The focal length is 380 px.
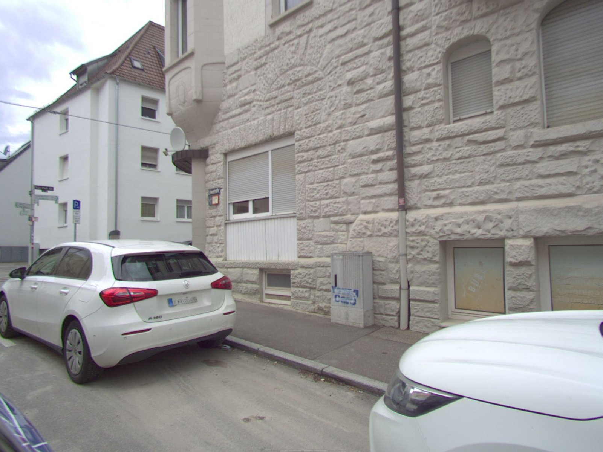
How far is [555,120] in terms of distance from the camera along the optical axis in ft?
14.6

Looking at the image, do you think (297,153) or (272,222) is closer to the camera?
(297,153)

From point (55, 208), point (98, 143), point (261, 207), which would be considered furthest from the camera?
point (55, 208)

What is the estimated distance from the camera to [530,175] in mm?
4516

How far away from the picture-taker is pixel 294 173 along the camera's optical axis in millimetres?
7211

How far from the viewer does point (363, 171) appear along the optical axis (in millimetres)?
6045

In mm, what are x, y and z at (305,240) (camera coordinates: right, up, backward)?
(76, -250, -6845)

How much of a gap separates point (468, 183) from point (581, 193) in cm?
123

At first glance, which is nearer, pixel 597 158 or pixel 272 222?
pixel 597 158

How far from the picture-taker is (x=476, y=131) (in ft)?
16.0

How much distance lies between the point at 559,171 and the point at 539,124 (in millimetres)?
609

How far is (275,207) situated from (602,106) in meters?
5.25

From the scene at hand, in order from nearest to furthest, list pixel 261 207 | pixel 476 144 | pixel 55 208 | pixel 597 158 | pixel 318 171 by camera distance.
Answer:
pixel 597 158 → pixel 476 144 → pixel 318 171 → pixel 261 207 → pixel 55 208

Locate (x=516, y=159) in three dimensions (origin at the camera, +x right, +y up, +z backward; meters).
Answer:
(2.64, 0.80, -4.58)

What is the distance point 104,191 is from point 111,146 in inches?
91.3

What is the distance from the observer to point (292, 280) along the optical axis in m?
7.11

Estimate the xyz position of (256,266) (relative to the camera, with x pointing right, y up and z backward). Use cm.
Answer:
(-91, -79, -765)

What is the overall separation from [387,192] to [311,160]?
1.71 meters

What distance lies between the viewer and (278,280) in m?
7.47

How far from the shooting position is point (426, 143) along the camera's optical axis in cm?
534

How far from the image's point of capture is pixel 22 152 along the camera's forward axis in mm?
35156

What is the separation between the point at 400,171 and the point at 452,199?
0.87 m

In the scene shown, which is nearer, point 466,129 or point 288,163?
point 466,129
